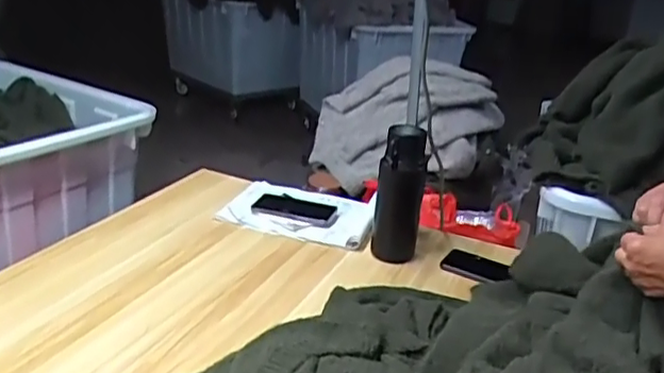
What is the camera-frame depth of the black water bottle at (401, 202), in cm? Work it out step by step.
Edge pixels: (408, 124), (389, 262)
True size parallel to the image plane ≈ 25.5 cm
Size in pixels = √((408 - 389)² + (262 - 124)²) = 139 px
Focal length ≈ 630 px
Depth = focal length × true size / size in pixels = 630 × 25.5 / 139 = 115.6 cm
